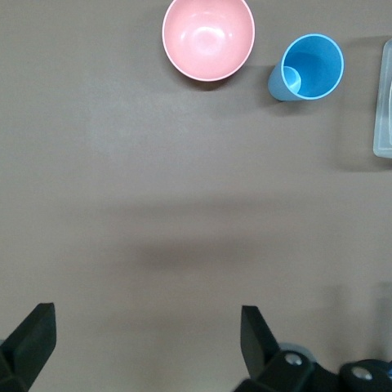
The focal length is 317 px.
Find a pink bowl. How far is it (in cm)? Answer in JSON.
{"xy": [208, 37], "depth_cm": 49.6}
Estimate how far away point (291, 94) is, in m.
0.427
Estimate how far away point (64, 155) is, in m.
0.535
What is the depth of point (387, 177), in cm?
54.4
